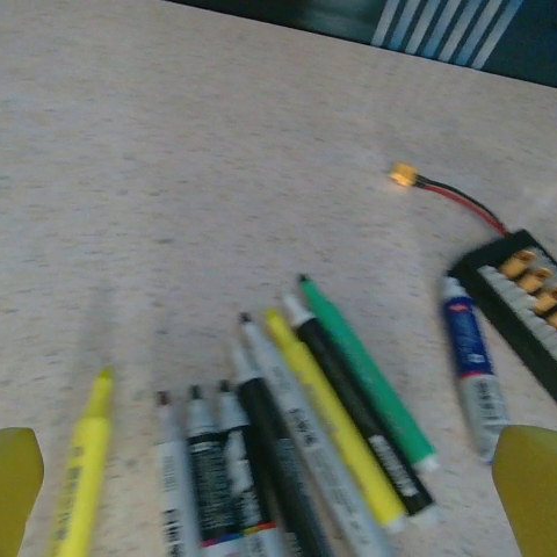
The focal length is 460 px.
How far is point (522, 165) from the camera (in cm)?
39.0
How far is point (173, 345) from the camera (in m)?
0.24
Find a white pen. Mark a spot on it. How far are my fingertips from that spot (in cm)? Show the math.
Where the fingertips would meet: pixel (266, 451), depth ≈ 9.3 cm
White pen: pixel (362, 530), depth ≈ 19.4 cm
Forward = object depth - fingertip depth = 19.4 - 9.3 = 10.1 cm
Right of the fingertips ≈ 4.3 cm
Down from the fingertips ≈ 7.2 cm
Distance = √(forward² + right² + down²) = √(10.1² + 4.3² + 7.2²) = 13.1 cm
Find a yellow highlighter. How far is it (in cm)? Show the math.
Position in the image: (86, 464)
Edges: (68, 459), (104, 466)
Size in pixels = √((104 - 68)² + (466 - 459)²) = 37 px
Physical size ≈ 1.5 cm
Depth = focal length · physical size / size in pixels = 460 · 1.5 / 37 = 18.6 cm
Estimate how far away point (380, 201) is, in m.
0.33
